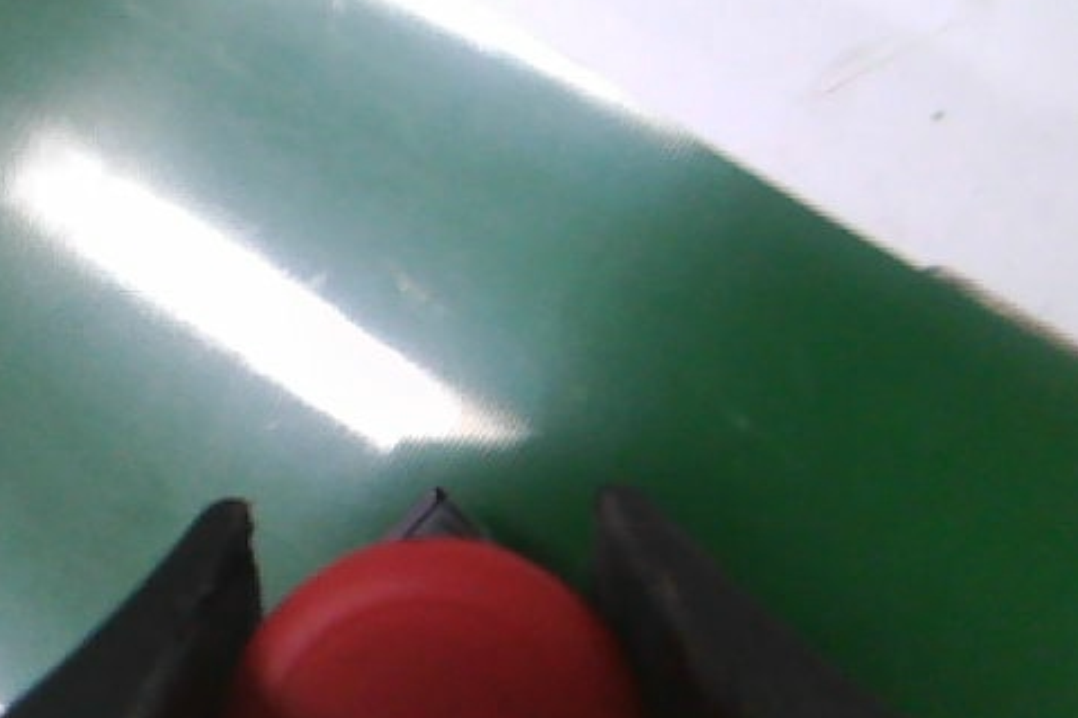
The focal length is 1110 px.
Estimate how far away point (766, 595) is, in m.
0.189
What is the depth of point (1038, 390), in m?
0.191
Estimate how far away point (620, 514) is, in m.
0.107
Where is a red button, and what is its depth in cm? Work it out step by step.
Position in the image: (433, 698)
Endpoints: (235, 692), (635, 692)
Span in pixels = 635 - 235 = 400 px
Physical span ~ 3.4 cm
Distance from the camera = focal length * physical span / span in pixels = 1110 * 3.4 / 400 = 9.4 cm
